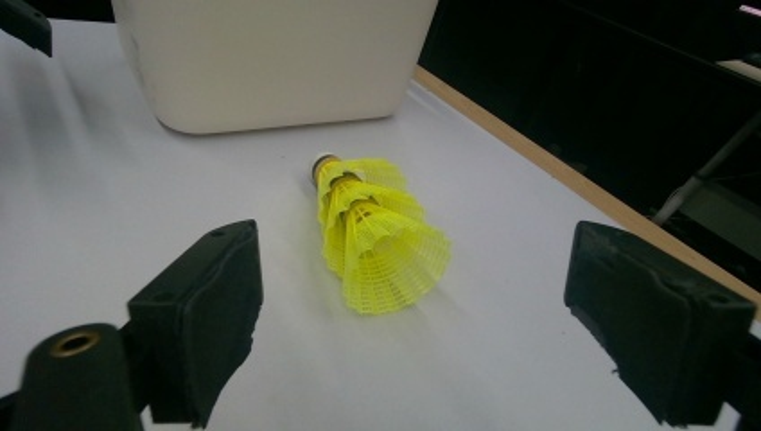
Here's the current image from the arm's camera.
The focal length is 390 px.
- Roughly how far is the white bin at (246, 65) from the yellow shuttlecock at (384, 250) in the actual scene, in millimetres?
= 172
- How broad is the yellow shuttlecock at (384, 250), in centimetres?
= 6.4
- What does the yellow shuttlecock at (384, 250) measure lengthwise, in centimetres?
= 10.3
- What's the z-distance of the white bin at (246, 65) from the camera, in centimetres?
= 28.8
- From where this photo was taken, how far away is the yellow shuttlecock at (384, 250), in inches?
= 9.7
